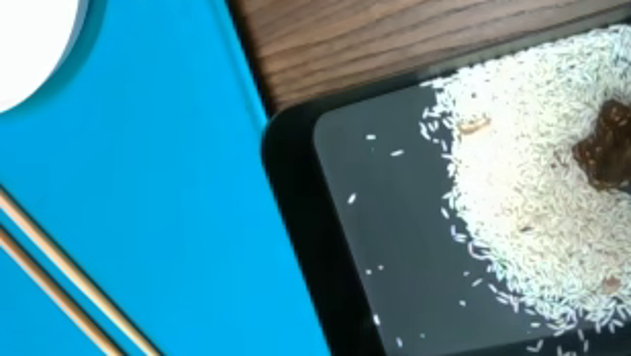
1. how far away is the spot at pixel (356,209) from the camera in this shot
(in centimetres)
36.0 cm
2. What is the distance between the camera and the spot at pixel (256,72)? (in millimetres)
365 mm
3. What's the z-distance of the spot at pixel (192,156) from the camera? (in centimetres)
39.1 cm
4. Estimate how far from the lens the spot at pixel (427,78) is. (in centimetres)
32.6 cm
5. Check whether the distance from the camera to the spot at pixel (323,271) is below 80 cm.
yes
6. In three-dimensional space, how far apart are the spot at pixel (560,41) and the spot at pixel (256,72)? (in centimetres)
16.0 cm
